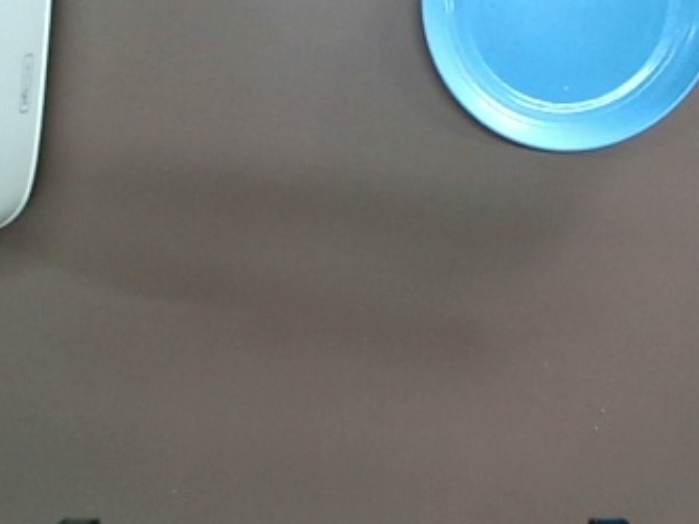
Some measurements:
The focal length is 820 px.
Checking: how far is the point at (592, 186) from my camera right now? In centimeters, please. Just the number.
58
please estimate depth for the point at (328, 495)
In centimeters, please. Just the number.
67
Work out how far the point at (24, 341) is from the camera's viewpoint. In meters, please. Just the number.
0.63
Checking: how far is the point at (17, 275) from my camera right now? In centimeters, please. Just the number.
62
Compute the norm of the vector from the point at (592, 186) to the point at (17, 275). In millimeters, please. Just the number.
425
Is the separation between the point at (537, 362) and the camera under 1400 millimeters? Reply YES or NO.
YES
